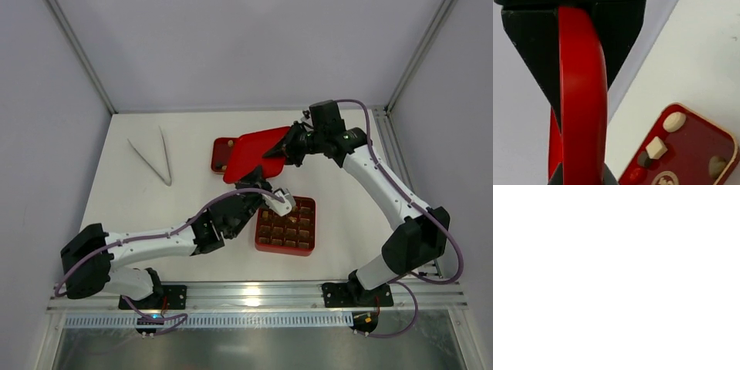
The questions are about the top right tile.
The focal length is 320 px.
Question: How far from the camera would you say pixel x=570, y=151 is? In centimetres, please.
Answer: 9.1 centimetres.

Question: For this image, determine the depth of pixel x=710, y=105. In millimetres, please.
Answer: 475 millimetres.

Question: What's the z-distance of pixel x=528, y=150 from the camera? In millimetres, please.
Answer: 638 millimetres.

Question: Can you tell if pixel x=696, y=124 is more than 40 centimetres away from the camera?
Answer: Yes.

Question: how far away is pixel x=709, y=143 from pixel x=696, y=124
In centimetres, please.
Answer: 4.4 centimetres.

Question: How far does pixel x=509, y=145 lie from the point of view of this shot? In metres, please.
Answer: 0.621 metres.

